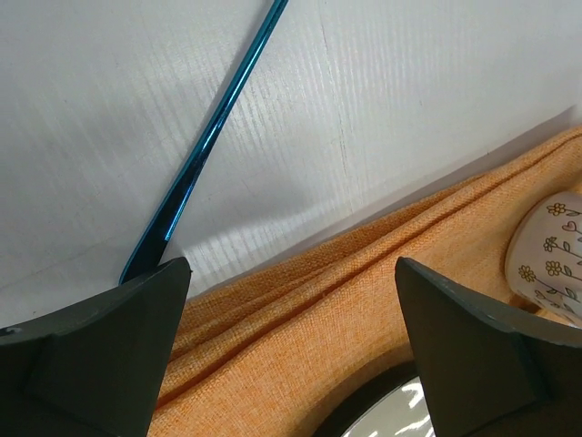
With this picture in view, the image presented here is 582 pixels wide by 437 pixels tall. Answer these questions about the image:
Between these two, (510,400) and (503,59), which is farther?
(503,59)

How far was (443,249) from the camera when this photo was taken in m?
0.21

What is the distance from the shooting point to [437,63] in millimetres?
173

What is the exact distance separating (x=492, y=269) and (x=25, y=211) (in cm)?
27.7

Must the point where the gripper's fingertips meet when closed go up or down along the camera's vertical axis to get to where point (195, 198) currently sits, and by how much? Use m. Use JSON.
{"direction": "up", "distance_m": 0.027}

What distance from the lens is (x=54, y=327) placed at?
0.251 feet

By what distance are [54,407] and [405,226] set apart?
0.528ft

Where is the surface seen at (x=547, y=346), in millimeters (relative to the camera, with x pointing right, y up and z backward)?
(44, -21, -60)

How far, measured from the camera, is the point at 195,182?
0.456 ft

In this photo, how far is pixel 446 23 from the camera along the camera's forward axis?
0.545 ft

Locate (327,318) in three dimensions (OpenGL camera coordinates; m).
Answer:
(0.018, -0.047, -0.180)

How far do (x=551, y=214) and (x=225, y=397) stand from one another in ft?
0.77

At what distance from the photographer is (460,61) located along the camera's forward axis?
0.586ft

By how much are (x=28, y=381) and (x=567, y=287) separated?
275mm

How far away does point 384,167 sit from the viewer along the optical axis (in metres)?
0.18

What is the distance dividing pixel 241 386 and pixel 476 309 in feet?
0.41

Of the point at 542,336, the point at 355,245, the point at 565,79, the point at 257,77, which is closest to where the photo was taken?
the point at 542,336

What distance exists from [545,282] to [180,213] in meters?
0.24

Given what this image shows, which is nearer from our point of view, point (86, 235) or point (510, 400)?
point (510, 400)

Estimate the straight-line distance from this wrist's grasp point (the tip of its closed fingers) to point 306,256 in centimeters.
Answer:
3.0

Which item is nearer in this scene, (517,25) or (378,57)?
(378,57)

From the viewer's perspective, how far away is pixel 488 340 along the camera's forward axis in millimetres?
78

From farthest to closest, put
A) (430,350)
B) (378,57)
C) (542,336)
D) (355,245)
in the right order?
1. (355,245)
2. (378,57)
3. (430,350)
4. (542,336)

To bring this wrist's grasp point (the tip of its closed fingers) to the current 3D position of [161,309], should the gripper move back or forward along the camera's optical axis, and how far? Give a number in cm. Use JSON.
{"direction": "back", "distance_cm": 2.7}

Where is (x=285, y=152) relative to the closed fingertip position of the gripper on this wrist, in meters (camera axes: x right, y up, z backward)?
(-0.002, 0.048, -0.004)

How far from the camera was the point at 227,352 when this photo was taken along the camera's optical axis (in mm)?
158

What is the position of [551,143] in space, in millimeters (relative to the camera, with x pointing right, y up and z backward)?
(158, 49, -216)
